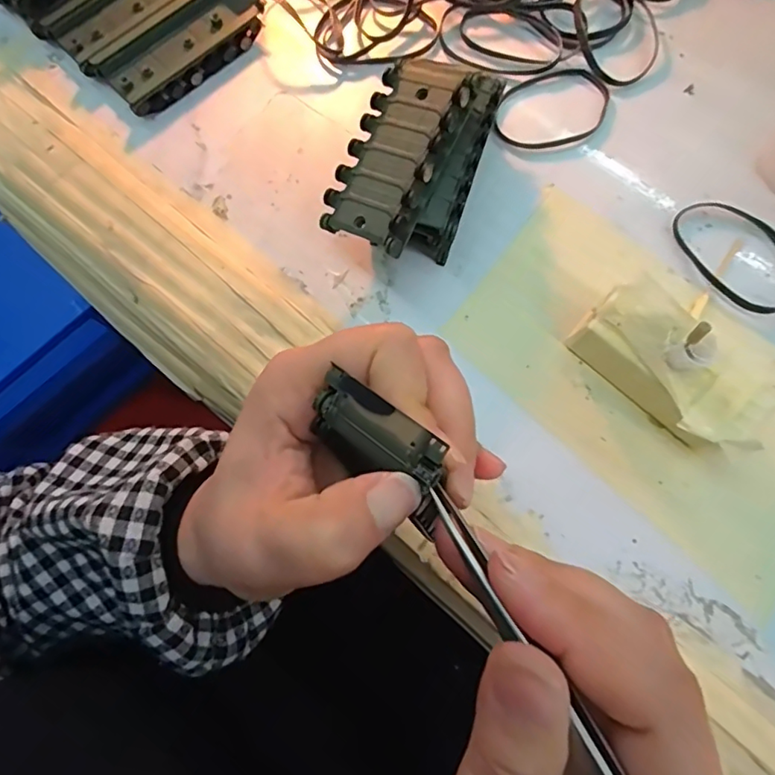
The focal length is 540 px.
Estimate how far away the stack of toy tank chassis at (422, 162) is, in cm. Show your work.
Edge pixels: (456, 64), (392, 258)
Real size ≈ 10.1 cm
Apparent size = √((456 − 392)² + (258 − 64)²) = 204 px
Depth = focal length × real size ÷ apparent size = 540 × 10.1 ÷ 204 = 26.7 cm
